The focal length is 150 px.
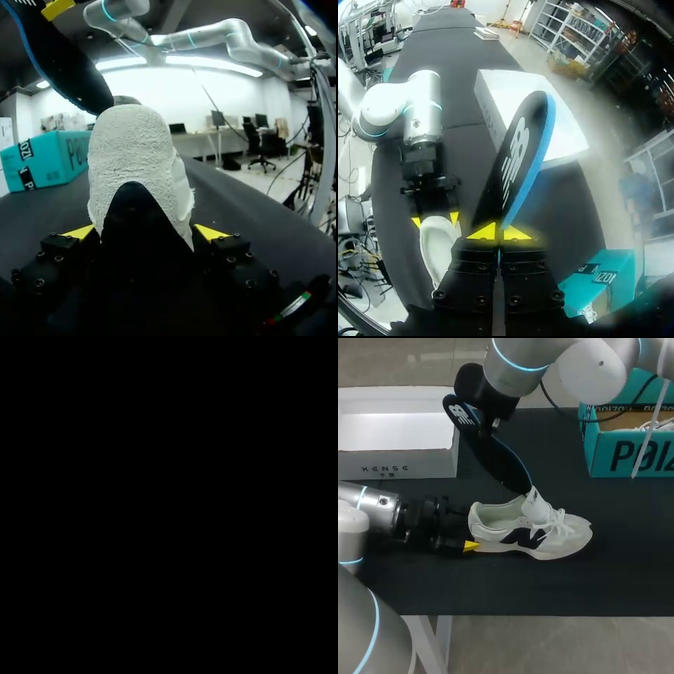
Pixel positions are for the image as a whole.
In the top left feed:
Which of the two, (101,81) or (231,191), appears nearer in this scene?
(101,81)

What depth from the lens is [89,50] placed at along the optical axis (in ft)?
6.86

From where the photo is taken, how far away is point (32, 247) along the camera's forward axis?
0.333 ft

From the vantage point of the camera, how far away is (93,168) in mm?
69

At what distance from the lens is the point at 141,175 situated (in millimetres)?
69

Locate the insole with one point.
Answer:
[62, 59]

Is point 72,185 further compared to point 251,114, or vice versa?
point 251,114

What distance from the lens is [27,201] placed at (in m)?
0.23

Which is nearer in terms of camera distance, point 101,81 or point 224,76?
point 101,81

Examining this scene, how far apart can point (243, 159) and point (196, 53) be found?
9.047 feet

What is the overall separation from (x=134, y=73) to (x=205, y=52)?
1740 mm

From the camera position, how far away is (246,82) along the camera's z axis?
11.191 ft

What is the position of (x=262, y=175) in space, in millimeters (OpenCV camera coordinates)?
(1728, 131, 2300)

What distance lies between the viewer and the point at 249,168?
2717 millimetres

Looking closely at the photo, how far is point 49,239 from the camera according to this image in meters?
0.05

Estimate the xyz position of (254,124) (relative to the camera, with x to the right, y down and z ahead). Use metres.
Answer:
(2.598, -1.267, 3.670)

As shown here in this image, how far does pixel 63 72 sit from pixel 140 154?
0.358ft

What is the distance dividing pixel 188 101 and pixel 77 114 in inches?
98.08
